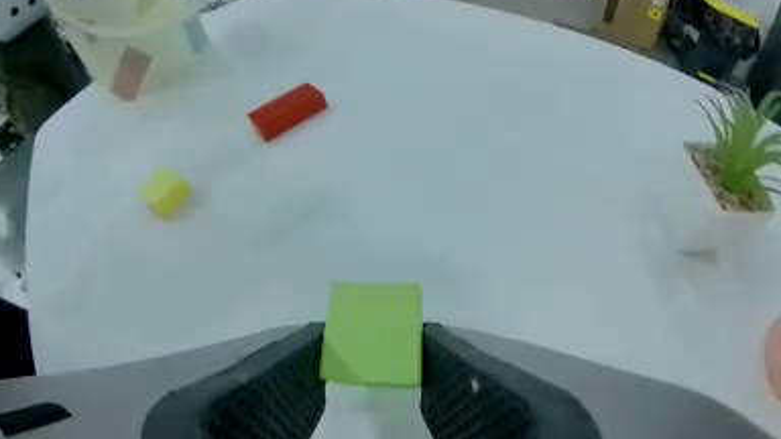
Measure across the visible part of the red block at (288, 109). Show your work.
Physical span: about 6.0 cm
Edge pixels: (257, 128), (321, 91)
Span in pixels = sqrt((321 - 257)^2 + (128 - 91)^2) = 74 px
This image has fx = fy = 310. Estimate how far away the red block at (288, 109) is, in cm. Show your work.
Depth = focal length * physical span / span in pixels = 310 * 6.0 / 74 = 25.1 cm
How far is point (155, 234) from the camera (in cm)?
19.1
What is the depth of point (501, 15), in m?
0.362
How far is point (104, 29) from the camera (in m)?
0.265
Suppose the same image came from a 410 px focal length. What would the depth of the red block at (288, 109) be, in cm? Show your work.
Depth = focal length * physical span / span in pixels = 410 * 6.0 / 74 = 33.2 cm
